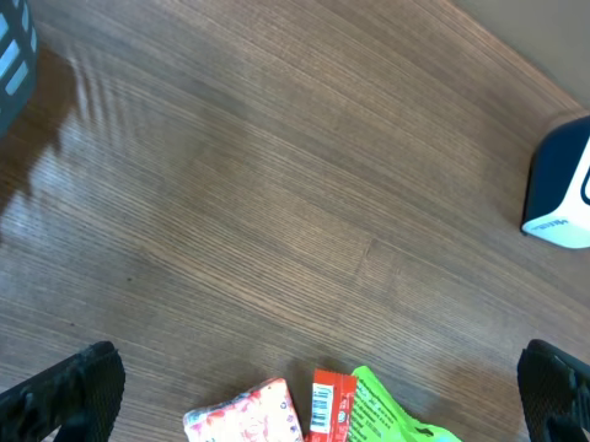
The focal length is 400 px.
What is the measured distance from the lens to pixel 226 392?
11.98 inches

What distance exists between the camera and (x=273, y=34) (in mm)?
358

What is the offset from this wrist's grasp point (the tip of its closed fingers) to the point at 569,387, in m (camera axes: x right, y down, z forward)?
(0.047, -0.002, -0.022)

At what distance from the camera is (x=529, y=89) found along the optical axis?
0.439 meters

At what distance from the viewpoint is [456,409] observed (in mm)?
356

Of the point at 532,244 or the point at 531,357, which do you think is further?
the point at 532,244

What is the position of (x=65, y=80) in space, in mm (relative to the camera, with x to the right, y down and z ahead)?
(-168, -104, 305)

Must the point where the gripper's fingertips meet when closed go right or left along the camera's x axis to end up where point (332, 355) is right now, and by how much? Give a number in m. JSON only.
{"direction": "right", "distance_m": 0.026}

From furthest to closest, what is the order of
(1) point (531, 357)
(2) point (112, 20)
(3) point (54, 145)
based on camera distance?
(2) point (112, 20) → (3) point (54, 145) → (1) point (531, 357)

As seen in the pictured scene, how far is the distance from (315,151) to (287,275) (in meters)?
0.112

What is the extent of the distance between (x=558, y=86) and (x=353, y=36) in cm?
27.0

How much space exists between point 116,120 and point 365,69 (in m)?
0.226

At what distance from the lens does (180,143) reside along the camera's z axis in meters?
0.322

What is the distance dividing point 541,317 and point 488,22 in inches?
12.99

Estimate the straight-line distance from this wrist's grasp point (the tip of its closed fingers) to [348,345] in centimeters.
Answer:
25.5

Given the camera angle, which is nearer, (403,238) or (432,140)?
(403,238)

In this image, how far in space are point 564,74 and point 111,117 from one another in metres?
0.489

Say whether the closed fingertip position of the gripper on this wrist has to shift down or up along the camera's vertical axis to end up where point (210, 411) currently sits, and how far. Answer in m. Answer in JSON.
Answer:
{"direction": "down", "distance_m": 0.095}

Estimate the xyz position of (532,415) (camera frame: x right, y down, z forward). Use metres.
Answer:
(0.054, 0.044, 0.086)

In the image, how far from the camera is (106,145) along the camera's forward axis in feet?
1.005

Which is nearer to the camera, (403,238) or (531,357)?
(531,357)

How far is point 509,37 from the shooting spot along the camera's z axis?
17.22 inches

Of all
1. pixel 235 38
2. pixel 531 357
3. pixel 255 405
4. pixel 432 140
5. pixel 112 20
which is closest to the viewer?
pixel 531 357

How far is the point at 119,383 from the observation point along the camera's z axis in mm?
98

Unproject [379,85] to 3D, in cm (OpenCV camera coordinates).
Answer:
(8.2, -13.2, 38.3)

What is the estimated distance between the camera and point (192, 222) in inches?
12.42

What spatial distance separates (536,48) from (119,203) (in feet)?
1.522
